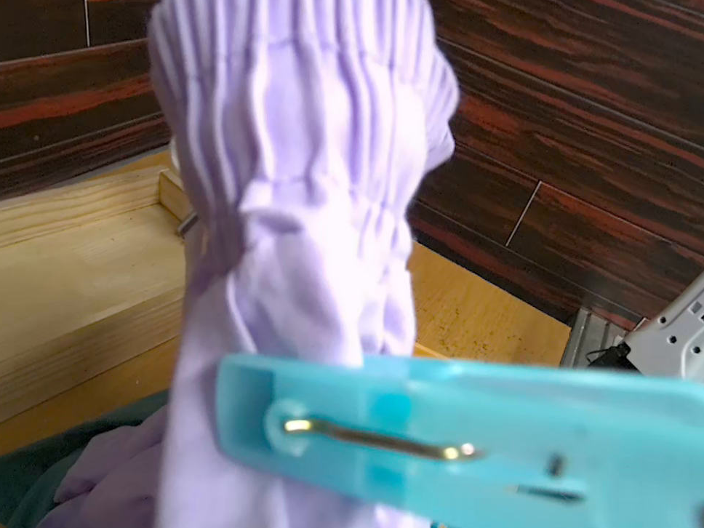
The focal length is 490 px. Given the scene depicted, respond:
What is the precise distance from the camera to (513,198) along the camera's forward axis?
777 mm

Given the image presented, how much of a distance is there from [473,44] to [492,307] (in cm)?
34.3

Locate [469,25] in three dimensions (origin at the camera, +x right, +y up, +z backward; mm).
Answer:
(154, 296, -727)

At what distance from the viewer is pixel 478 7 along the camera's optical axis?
71.5cm

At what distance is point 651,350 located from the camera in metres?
0.45

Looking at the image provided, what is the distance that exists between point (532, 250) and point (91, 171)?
27.33 inches

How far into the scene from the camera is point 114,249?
0.59 metres

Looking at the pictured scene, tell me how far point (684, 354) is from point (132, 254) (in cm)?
57.9

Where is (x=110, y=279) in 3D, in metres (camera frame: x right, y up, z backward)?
(-0.283, -0.018, -0.553)

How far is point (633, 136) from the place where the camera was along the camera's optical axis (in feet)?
2.24

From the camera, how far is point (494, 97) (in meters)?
0.74

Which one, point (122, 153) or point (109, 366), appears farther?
point (122, 153)

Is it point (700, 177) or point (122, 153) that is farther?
point (122, 153)

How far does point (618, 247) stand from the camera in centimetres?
73.4

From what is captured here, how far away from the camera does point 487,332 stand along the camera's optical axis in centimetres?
69.9

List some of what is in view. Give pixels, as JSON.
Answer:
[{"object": "light-blue clothespin", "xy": [524, 476]}]

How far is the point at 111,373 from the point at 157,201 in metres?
0.29

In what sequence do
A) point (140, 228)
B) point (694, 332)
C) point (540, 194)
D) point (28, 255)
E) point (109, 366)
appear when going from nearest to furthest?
point (694, 332) → point (109, 366) → point (28, 255) → point (140, 228) → point (540, 194)
